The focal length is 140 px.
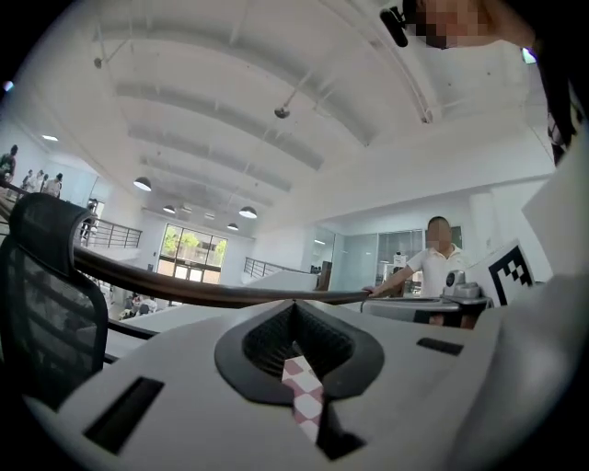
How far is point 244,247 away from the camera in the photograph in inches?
254.91

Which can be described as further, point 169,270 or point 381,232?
point 169,270

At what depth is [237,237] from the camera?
251.52 inches

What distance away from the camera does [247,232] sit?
254.66 inches

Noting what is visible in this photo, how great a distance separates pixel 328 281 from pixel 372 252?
212.4 centimetres

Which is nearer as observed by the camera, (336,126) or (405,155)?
(405,155)

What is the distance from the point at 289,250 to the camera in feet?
14.364

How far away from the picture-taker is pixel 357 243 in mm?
4441

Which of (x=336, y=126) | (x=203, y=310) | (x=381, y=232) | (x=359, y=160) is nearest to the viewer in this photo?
(x=203, y=310)

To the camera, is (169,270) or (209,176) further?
(169,270)

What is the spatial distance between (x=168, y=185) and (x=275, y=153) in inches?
201.52

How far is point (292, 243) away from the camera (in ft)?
14.255

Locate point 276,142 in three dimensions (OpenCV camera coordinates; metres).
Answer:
(-0.430, -2.223, 2.982)

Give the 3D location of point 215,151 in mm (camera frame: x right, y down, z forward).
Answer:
(-2370, -2502, 3504)

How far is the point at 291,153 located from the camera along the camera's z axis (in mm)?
3200

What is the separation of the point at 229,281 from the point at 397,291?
261.83 inches

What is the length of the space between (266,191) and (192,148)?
9.583 ft

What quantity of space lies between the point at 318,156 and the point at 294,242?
2.543m

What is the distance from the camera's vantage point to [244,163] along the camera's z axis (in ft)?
13.058

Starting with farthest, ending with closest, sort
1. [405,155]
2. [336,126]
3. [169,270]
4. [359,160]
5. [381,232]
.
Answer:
[169,270] > [381,232] > [359,160] > [336,126] > [405,155]

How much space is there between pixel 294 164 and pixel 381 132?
2.351 meters

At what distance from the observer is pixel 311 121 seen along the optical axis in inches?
92.61

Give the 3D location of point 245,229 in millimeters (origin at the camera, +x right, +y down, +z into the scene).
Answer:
(-2355, -213, 6442)
